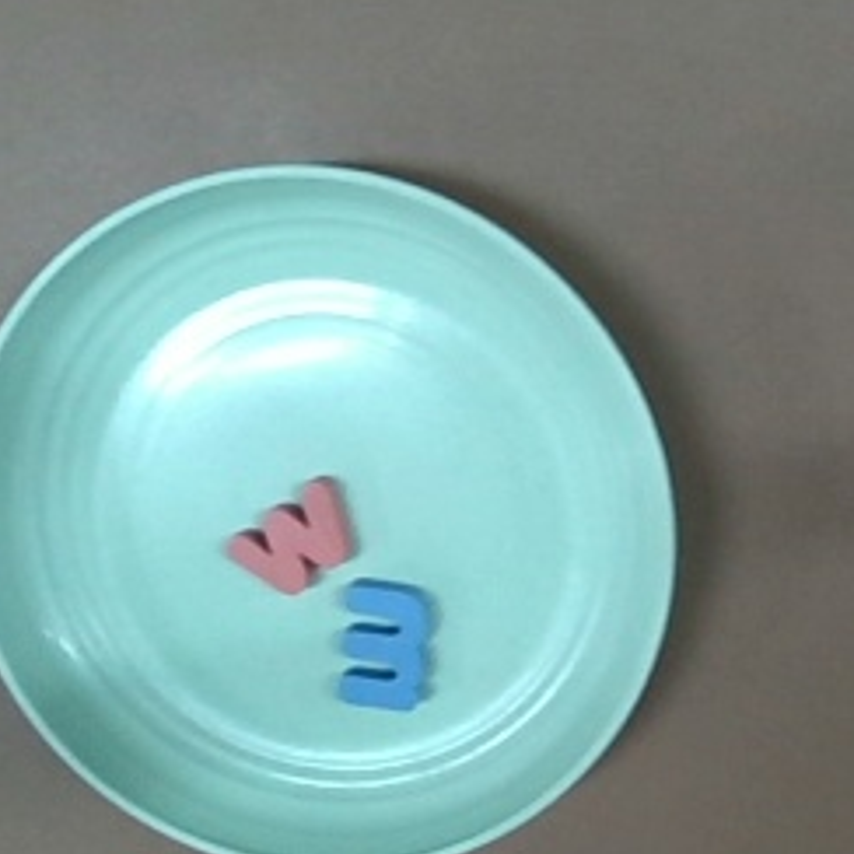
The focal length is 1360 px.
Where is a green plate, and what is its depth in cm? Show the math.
Position in the image: (257, 334)
Edges: (56, 262), (573, 779)
Span in pixels = √((573 − 56)² + (779 − 262)²) = 731 px
True span ≈ 19.8 cm
Depth = focal length × true span / span in pixels = 1360 × 19.8 / 731 = 36.8 cm
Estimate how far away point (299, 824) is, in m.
0.399
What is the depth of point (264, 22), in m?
0.367
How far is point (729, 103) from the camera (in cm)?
36.2
